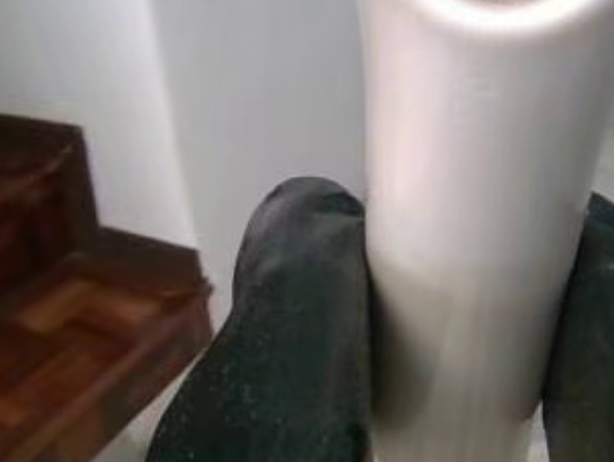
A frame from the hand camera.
| depth at the broom handle at (x=521, y=86) (millimeters) | 61 |
| distance from camera to point (x=535, y=408) (millimeters) | 91 |
| direct distance point (x=551, y=13)–point (x=218, y=361) (millimeters) | 38 |
| point (x=551, y=13) depth value (millimeters) | 58 |
| camera range to point (x=576, y=68) (millimeters) | 60 |
| point (x=387, y=287) to the broom handle at (x=521, y=86) dist (millimeters) | 26 |
